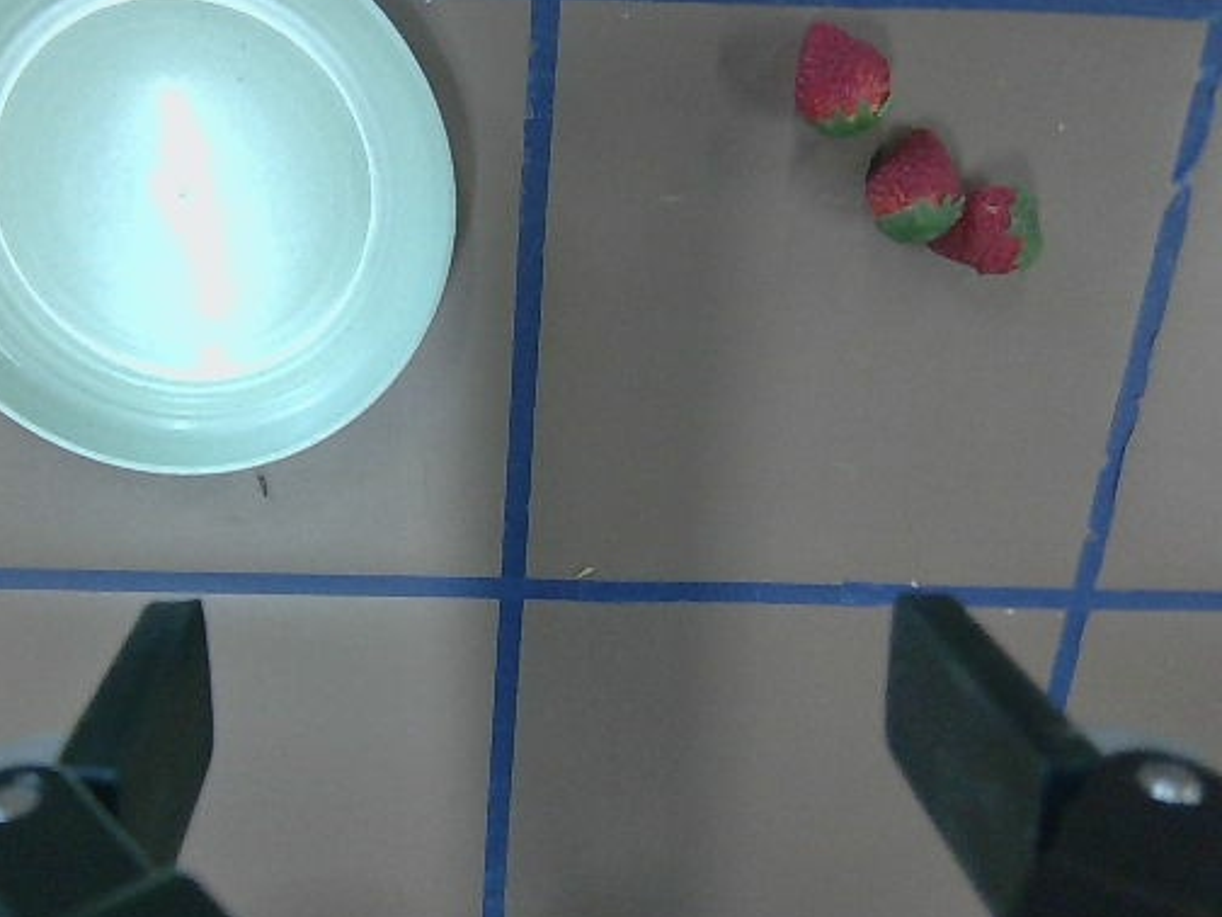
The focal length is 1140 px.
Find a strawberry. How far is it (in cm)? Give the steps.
Position in the image: (842, 71)
Endpoints: (817, 128), (861, 41)
Span in pixels = sqrt((861 - 817)^2 + (128 - 41)^2) = 97 px
True span: about 3.1 cm
Depth = focal length * true span / span in pixels = 1140 * 3.1 / 97 = 36.4 cm
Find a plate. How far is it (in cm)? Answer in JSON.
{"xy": [168, 192], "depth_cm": 40.3}
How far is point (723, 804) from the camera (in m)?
0.508
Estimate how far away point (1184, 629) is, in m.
0.480
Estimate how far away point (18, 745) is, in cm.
49.1
